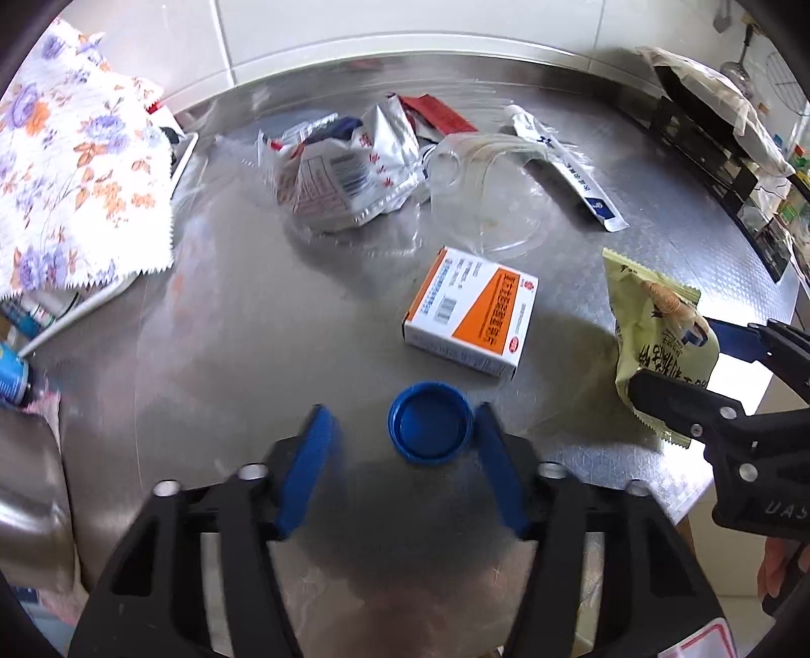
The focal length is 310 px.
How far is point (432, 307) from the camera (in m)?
0.128
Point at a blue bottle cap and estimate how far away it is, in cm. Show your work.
Position in the image: (429, 416)
Endpoints: (388, 423), (472, 423)
Apparent size = 472 - 388 = 84 px
Physical size ~ 3.2 cm
Depth = focal length * physical size / apparent size = 310 * 3.2 / 84 = 11.8 cm
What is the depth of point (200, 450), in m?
0.115
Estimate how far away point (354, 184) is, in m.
0.135
